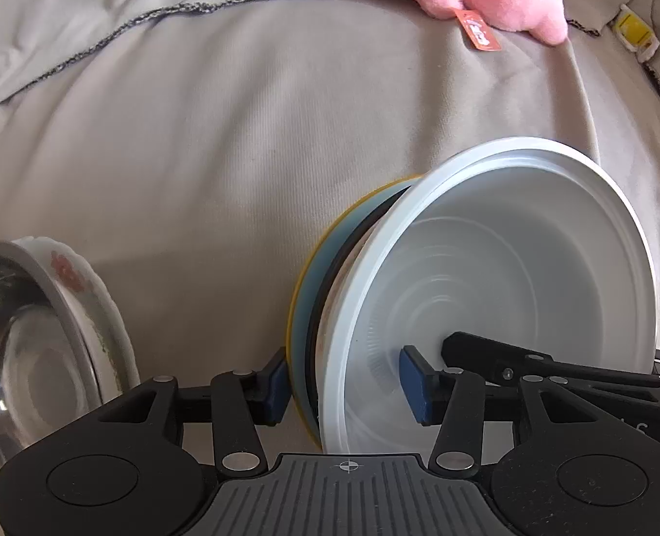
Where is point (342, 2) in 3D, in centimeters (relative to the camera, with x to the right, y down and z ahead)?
(0.8, -24.6, 27.0)

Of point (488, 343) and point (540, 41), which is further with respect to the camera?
point (540, 41)

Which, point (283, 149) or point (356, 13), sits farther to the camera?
point (356, 13)

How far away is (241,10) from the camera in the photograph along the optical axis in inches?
10.28

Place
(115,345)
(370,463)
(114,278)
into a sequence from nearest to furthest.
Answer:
(370,463) < (115,345) < (114,278)

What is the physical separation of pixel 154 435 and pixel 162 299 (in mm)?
153

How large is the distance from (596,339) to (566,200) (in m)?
0.06

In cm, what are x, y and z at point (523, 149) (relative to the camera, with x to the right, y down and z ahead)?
(6.2, -3.9, 10.2)

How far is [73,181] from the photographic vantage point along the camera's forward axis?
214 millimetres

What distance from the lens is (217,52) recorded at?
9.70 inches

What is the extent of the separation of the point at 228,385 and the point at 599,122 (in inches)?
15.44

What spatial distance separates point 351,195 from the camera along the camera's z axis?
0.23m

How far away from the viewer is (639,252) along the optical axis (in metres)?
0.10

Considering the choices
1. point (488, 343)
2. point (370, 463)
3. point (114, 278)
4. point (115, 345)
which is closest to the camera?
point (370, 463)

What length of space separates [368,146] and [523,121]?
141mm

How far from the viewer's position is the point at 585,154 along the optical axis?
24.3 centimetres

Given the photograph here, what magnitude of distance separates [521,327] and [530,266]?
30 millimetres

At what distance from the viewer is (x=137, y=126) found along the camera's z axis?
22.7 cm

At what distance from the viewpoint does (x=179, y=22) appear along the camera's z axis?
0.841 feet

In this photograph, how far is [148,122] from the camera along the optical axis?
228 millimetres

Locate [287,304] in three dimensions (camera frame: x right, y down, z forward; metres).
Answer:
(-0.025, 0.021, 0.208)

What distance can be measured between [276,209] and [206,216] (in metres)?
0.04

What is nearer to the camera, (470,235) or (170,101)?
(470,235)
